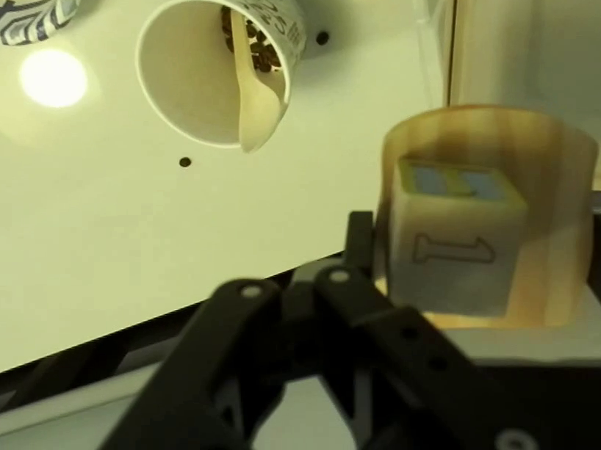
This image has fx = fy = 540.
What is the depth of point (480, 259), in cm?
13.9
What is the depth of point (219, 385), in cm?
8.8
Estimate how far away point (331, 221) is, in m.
0.485
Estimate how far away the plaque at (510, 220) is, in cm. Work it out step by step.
Actual span ≈ 6.4 cm
Edges: (377, 212), (592, 225)
Span in pixels = √((592 − 377)² + (225 − 212)²) = 215 px
Depth = focal length × actual span ÷ span in pixels = 540 × 6.4 ÷ 215 = 16.1 cm
